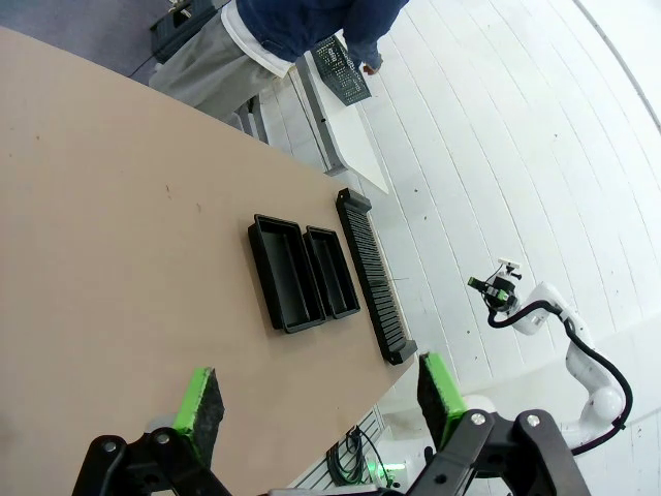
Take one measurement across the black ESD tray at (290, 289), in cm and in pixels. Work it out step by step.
True size ≈ 18.9 cm
Edges: (270, 217), (301, 330)
Size in pixels = √((301 - 270)² + (330 - 217)²) = 117 px
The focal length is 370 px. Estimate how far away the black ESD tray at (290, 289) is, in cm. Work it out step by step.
Depth = focal length · true size / size in pixels = 370 · 18.9 / 117 = 59.8 cm
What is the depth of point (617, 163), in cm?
152.9
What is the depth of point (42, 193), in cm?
28.1
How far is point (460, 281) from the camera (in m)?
1.939
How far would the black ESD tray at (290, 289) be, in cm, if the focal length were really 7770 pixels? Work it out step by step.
Depth = focal length · true size / size in pixels = 7770 · 18.9 / 117 = 1255.2 cm
